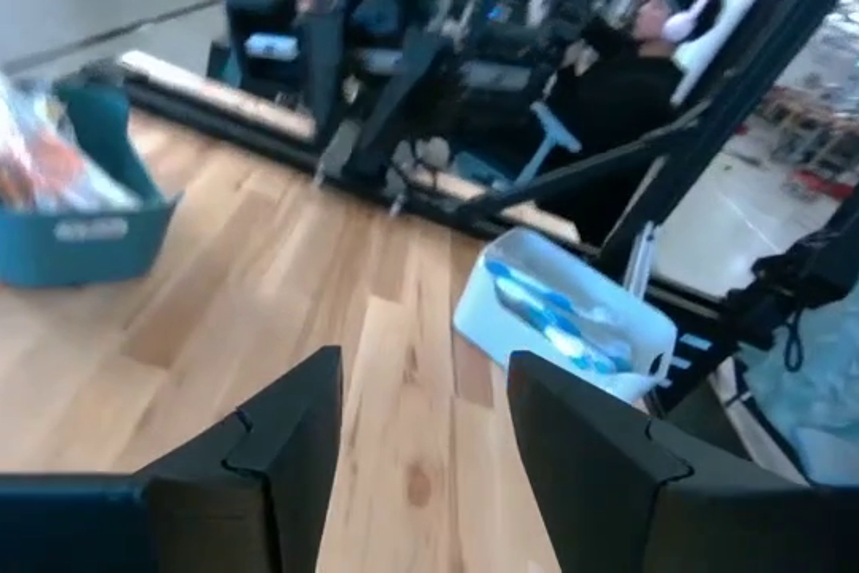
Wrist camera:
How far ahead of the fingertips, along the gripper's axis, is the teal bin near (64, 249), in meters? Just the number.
0.262
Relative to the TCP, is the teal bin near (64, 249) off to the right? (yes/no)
No
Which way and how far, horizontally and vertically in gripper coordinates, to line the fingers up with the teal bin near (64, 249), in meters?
0.241 left, 0.043 down
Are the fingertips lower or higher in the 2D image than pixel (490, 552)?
Higher
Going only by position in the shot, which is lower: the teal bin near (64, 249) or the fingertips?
The fingertips
